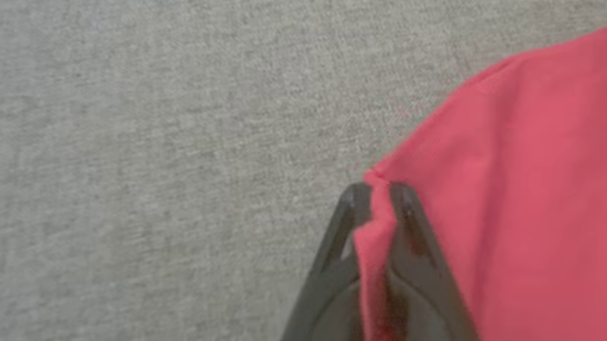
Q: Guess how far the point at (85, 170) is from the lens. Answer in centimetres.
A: about 12.1 centimetres
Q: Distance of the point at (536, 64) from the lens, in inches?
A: about 4.5 inches
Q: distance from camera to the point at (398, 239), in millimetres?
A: about 86 millimetres
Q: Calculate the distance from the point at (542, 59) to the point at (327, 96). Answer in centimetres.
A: about 5.7 centimetres
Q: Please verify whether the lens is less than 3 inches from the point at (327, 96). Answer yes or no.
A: no
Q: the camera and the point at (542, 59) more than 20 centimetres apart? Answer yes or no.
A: no
